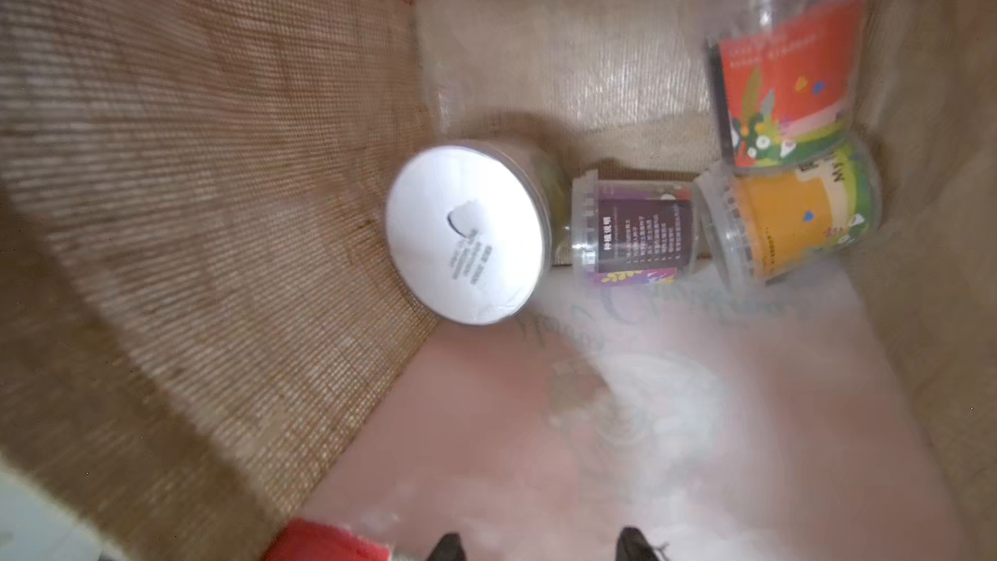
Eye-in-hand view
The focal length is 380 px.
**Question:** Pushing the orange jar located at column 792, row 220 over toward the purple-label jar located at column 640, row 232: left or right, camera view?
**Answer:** left

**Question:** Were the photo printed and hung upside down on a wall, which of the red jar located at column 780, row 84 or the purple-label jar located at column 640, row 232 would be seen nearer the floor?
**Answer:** the red jar

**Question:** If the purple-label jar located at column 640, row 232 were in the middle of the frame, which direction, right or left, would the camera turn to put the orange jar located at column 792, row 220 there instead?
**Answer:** right

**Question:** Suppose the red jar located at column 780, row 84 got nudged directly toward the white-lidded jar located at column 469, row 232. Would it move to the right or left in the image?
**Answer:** left

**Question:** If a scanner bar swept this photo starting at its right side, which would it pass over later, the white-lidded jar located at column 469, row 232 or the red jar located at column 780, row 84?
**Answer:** the white-lidded jar

